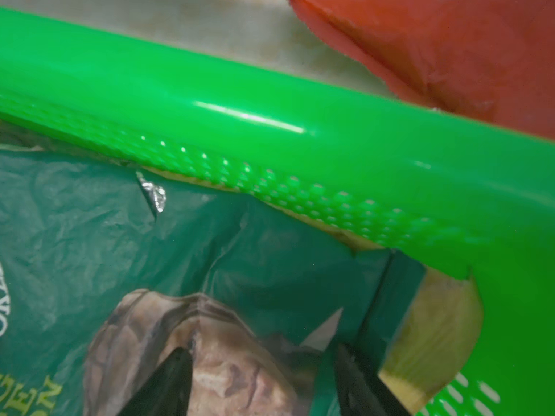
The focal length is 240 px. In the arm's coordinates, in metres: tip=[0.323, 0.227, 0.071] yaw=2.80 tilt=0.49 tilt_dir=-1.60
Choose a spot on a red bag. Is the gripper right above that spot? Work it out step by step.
Red bag: pixel (502, 52)
Where the gripper would land: (267, 347)
Offset right in the image ≈ 0.100 m
Offset up in the image ≈ 0.117 m
Image right, in the arm's axes = (cos(yaw), sin(yaw)) = (cos(2.80), sin(2.80)) = (-0.942, 0.335)
Image up, in the arm's axes = (-sin(yaw), cos(yaw)) = (-0.335, -0.942)
Move = offset right × image right + offset up × image up = 0.100 × (-0.942, 0.335) + 0.117 × (-0.335, -0.942) = (-0.133, -0.077) m
Target = tip + move = (0.323, 0.227) + (-0.133, -0.077) = (0.190, 0.150) m
Length of the move = √((-0.133)² + (-0.077)²) = 0.154 m
Lined up (within 0.02 m)? 0.154 ≥ 0.02, so no
